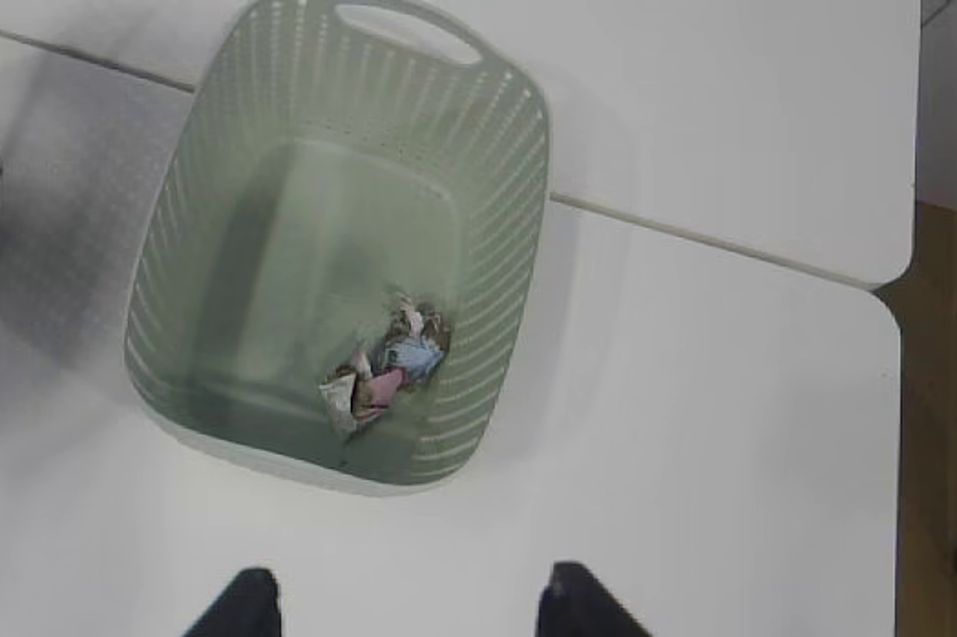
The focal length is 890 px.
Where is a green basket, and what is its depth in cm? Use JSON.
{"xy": [218, 221], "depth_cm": 44.7}
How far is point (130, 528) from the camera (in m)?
0.408
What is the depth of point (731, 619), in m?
0.457
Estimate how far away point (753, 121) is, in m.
0.542
